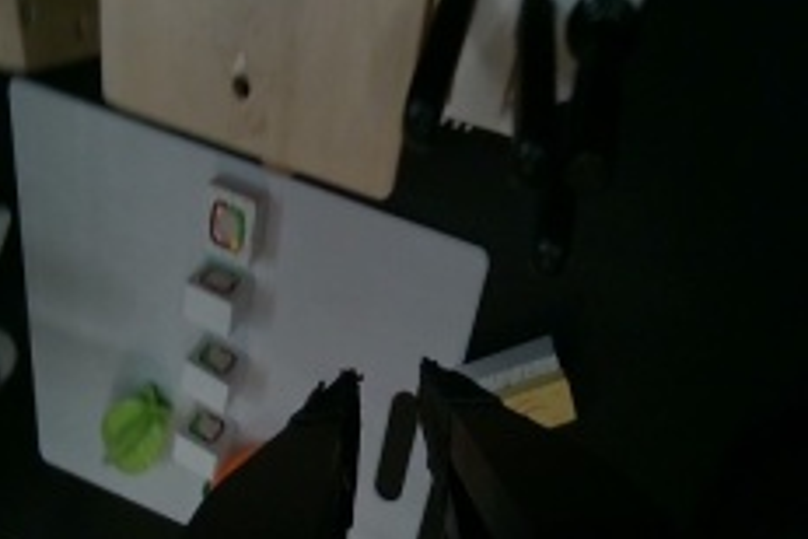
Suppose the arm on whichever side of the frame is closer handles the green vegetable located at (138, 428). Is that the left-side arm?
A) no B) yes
B

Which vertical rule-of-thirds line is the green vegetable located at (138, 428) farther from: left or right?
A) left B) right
B

